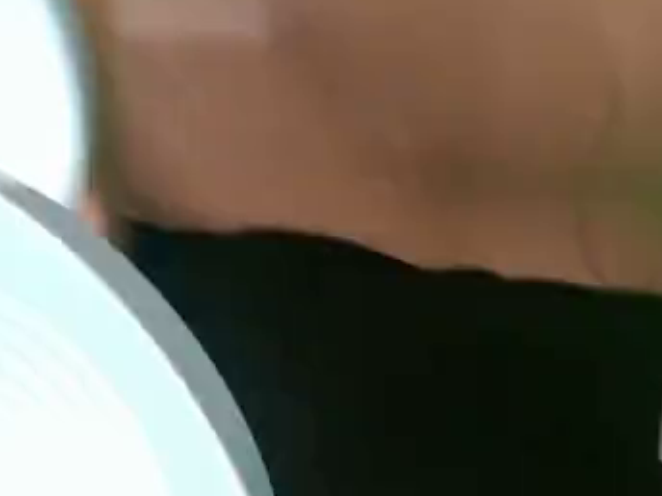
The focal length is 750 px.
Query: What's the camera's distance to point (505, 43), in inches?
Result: 18.5
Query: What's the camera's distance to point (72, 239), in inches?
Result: 5.2
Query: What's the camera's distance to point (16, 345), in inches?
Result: 6.3
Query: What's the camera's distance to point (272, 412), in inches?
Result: 29.7
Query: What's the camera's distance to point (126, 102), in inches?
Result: 26.0
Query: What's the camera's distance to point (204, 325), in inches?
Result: 32.2
